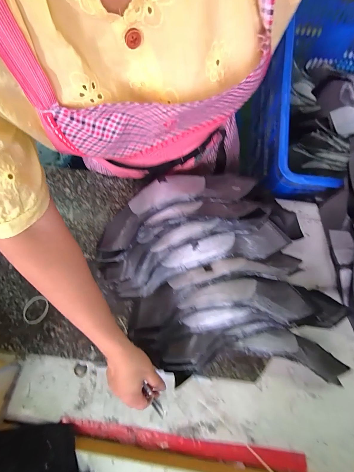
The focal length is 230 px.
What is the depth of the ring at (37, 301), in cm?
44.1
